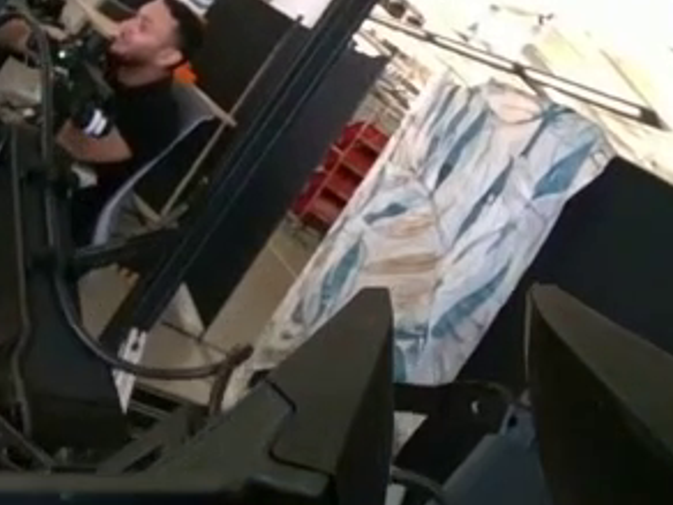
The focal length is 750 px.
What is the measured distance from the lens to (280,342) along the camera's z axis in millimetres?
2955

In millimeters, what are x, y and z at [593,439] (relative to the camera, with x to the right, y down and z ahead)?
(27, 20, 79)

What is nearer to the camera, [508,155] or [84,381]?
[84,381]

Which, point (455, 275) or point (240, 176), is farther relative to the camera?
point (455, 275)

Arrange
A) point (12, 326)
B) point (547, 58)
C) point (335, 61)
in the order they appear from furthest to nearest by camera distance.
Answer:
point (547, 58), point (335, 61), point (12, 326)

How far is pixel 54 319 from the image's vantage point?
1.406 ft

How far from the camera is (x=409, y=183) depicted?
2715mm

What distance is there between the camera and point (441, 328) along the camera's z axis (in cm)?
228.5

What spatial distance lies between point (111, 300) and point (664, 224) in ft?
5.823

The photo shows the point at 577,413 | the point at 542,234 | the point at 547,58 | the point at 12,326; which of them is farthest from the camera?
the point at 547,58

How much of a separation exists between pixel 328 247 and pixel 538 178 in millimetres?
974

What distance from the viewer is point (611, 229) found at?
7.312 ft

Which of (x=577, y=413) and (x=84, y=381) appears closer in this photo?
(x=577, y=413)

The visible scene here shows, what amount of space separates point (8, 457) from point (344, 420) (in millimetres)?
344

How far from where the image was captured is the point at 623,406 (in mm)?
71

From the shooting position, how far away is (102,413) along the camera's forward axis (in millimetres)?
413

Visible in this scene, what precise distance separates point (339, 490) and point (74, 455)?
35.3cm

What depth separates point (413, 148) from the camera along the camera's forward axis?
9.226 ft

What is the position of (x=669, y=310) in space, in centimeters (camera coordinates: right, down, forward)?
(94.3, 16.3, 205.7)

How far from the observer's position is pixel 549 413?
9.3cm

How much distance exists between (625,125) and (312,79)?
11.843 feet

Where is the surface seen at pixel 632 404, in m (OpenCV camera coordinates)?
(0.028, 0.014, 0.069)

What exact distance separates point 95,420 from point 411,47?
4.668 meters
